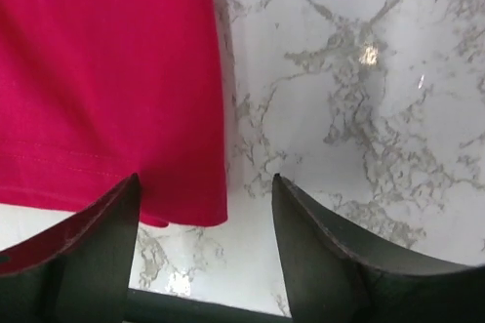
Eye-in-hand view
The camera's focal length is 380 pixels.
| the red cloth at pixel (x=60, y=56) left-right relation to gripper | left |
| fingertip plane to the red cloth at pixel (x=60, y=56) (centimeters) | 4.2 |
